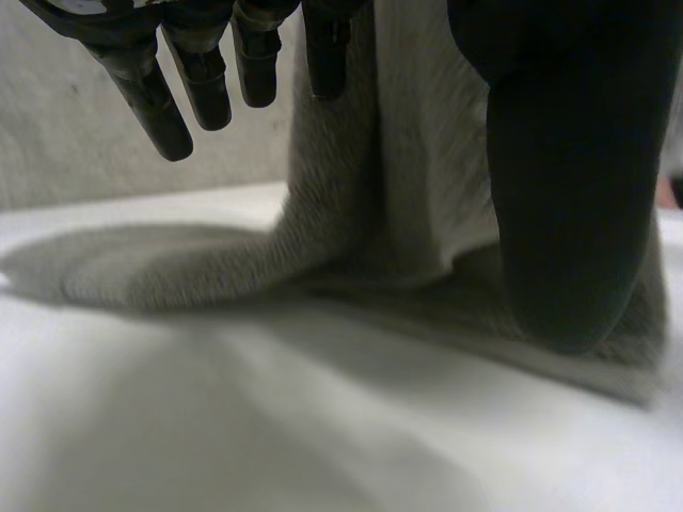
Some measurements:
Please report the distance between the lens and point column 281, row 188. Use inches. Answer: 29.6 in or so.
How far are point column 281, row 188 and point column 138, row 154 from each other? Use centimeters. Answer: 23.7 cm
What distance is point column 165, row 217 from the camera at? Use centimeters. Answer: It's roughly 56.2 cm from the lens.
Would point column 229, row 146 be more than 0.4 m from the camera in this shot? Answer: yes
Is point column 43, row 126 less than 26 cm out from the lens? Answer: no
